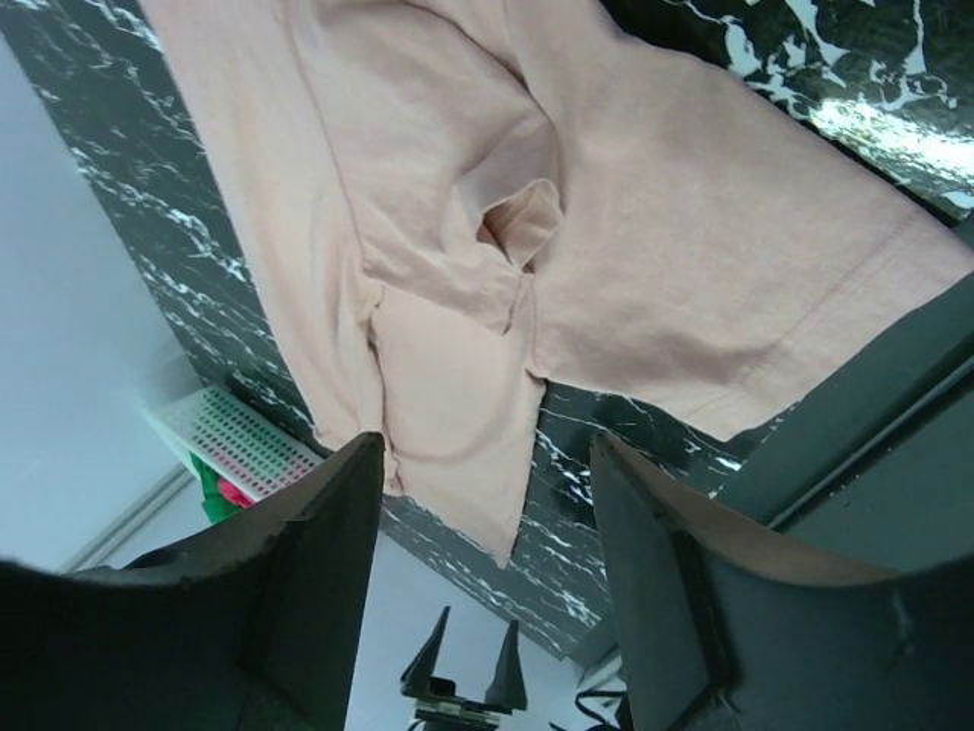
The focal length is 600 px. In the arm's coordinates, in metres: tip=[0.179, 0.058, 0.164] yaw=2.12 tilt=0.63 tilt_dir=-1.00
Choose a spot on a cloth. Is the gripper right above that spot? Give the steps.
Cloth: pixel (489, 198)
Spot straight below the gripper: (719, 172)
Offset right in the picture ≈ -0.078 m
Offset up in the picture ≈ -0.018 m
Picture right, in the arm's axes = (cos(yaw), sin(yaw)) = (cos(2.12), sin(2.12)) = (-0.522, 0.853)
Picture up, in the arm's axes = (-sin(yaw), cos(yaw)) = (-0.853, -0.522)
Move = offset right · picture right + offset up · picture up = -0.078 · (-0.522, 0.853) + (-0.018) · (-0.853, -0.522) = (0.056, -0.057) m
Target = tip + move = (0.179, 0.058) + (0.056, -0.057) = (0.235, 0.001) m
Distance to move = √(0.056² + (-0.057)²) = 0.080 m
Lined up (within 0.02 m)? 0.080 ≥ 0.02, so no
